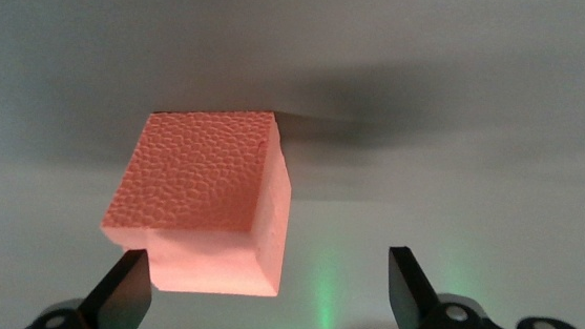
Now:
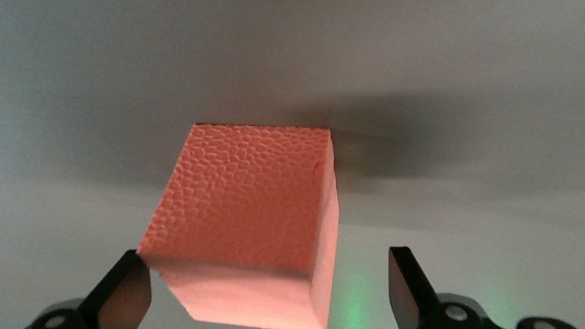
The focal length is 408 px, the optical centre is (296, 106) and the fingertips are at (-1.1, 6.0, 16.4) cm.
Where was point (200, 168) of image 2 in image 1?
[156, 152]
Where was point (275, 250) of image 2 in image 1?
[222, 218]
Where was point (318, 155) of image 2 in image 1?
[262, 135]
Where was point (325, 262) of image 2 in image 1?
[274, 230]
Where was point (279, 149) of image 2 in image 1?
[228, 131]
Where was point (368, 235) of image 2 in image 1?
[334, 210]
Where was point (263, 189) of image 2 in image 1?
[212, 167]
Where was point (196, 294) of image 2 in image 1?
[158, 265]
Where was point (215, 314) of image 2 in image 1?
[179, 283]
